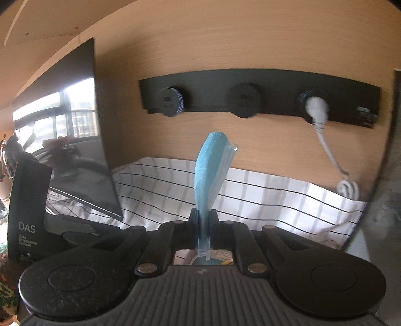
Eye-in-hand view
Need depth of the white plug near [316, 108] from the camera. (in metres) Return JSON. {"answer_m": 0.229}
Give me the depth of the dark screen near [75, 124]. (in metres) Return JSON. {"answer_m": 0.353}
depth check: the point at [204, 212] beyond the point at [301, 20]? Return JSON. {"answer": false}
